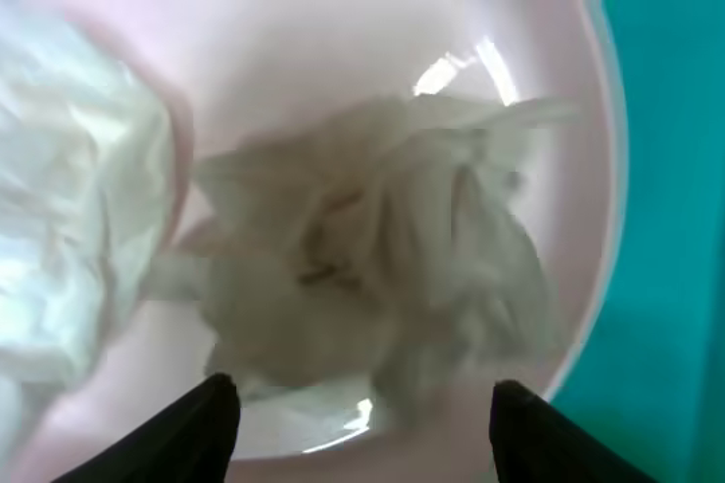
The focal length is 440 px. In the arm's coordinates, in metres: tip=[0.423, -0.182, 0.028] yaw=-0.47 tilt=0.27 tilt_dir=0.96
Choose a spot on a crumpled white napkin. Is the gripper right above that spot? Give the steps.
Crumpled white napkin: pixel (392, 255)
Spot straight below the gripper: (359, 350)
Gap right in the picture: about 0.009 m
Gap up in the picture: about 0.027 m
Picture right, in the arm's axes = (cos(yaw), sin(yaw)) = (cos(-0.47), sin(-0.47)) = (0.892, -0.453)
Picture up, in the arm's axes = (-sin(yaw), cos(yaw)) = (0.453, 0.892)
Move = gap right * picture right + gap up * picture up = 0.009 * (0.892, -0.453) + 0.027 * (0.453, 0.892) = (0.020, 0.020) m
Goal = tip + move = (0.423, -0.182) + (0.020, 0.020) = (0.443, -0.162) m
Distance to move = sqrt(0.020^2 + 0.020^2) = 0.028 m
Lined up (within 0.02 m)? 0.028 >= 0.02, so no
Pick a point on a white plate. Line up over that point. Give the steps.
White plate: pixel (337, 54)
Spot straight below the gripper: (359, 350)
Gap right in the picture: about -0.005 m
Gap up in the picture: about 0.077 m
Picture right, in the arm's axes = (cos(yaw), sin(yaw)) = (cos(-0.47), sin(-0.47)) = (0.892, -0.453)
Picture up, in the arm's axes = (-sin(yaw), cos(yaw)) = (0.453, 0.892)
Move = gap right * picture right + gap up * picture up = -0.005 * (0.892, -0.453) + 0.077 * (0.453, 0.892) = (0.030, 0.071) m
Goal = tip + move = (0.423, -0.182) + (0.030, 0.071) = (0.453, -0.111) m
Distance to move = sqrt(0.030^2 + 0.071^2) = 0.077 m
Lined up before moving (within 0.02 m)? 0.077 >= 0.02, so no
